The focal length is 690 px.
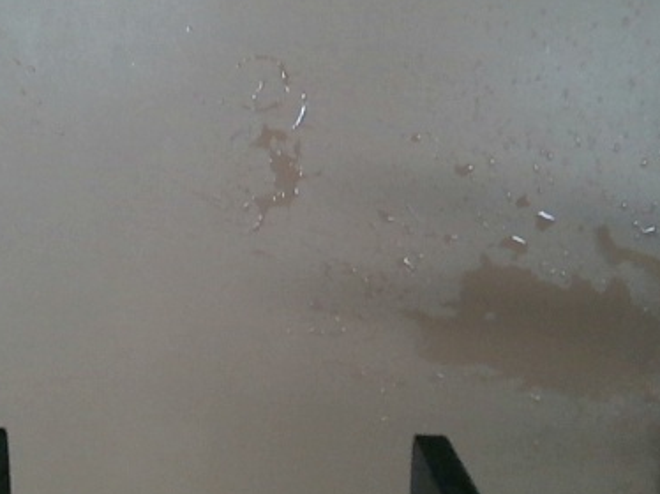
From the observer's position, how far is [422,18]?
0.557 meters

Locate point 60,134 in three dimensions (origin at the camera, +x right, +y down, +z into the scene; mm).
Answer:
(-224, -93, 545)

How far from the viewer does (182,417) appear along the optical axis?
2.007 ft

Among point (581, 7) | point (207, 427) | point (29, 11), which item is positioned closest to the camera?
point (29, 11)

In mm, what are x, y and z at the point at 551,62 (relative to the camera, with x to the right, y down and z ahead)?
(180, -152, 575)

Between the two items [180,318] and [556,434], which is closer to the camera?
[180,318]

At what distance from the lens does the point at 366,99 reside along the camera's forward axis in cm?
56.6

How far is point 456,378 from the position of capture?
0.630 m

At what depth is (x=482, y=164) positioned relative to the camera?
0.589 meters

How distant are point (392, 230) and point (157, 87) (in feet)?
0.757

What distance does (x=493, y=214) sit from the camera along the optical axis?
1.966 ft

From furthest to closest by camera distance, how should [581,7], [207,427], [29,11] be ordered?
[207,427] > [581,7] > [29,11]

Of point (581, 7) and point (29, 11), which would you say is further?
point (581, 7)

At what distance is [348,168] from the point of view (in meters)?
0.577

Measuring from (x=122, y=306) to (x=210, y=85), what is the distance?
0.205 m

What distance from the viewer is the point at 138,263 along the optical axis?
577 millimetres

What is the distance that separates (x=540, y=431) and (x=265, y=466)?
0.251m

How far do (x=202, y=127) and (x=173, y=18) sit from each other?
0.298 ft

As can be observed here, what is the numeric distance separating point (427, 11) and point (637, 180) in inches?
9.05

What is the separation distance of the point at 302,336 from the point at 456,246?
154 millimetres

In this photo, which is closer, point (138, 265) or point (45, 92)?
point (45, 92)

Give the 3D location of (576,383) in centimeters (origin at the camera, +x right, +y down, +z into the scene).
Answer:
(21.7, 12.1, 64.2)

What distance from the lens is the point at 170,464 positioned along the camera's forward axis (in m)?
0.621
